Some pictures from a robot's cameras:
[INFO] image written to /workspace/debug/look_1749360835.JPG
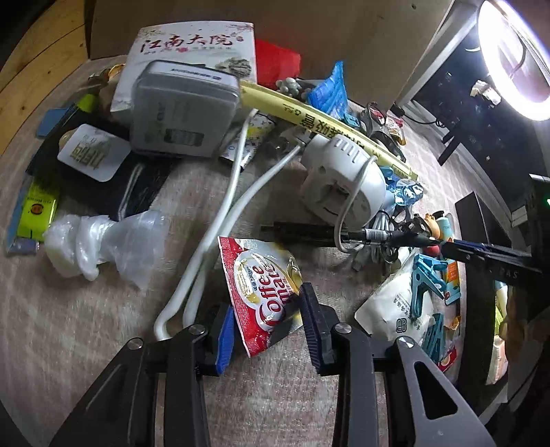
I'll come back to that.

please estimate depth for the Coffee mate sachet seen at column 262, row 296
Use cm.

Its depth is about 10.6 cm.

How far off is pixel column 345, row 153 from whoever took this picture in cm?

Around 12.6 cm.

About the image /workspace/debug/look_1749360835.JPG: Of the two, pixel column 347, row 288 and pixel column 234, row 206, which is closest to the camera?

Pixel column 234, row 206 is closer to the camera.

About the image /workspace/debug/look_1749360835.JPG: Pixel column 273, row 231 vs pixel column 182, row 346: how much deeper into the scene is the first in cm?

Close to 8.2 cm.

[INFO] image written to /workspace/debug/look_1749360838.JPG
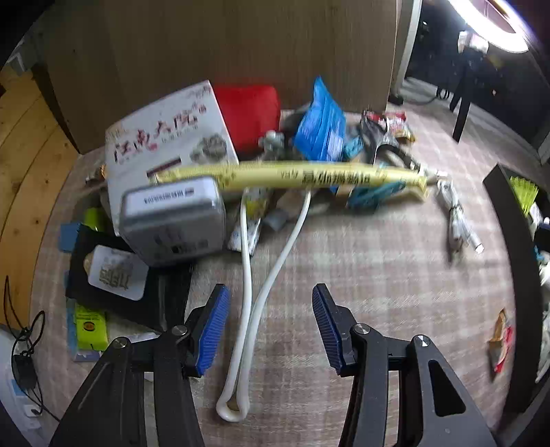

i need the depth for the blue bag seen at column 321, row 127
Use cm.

I'd estimate 17.4 cm.

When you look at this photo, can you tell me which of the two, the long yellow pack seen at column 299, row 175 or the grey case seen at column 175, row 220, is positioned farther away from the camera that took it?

Probably the long yellow pack.

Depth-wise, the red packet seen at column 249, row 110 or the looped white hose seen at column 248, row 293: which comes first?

It's the looped white hose.

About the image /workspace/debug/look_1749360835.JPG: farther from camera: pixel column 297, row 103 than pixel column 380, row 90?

nope

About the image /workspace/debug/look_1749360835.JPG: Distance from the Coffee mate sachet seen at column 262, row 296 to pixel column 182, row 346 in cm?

About 5.0 cm, straight-line.

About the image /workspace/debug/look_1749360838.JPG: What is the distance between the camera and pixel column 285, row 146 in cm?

Estimated at 16.7 cm.

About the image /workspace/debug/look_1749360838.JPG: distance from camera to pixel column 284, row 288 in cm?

Around 15.7 cm.

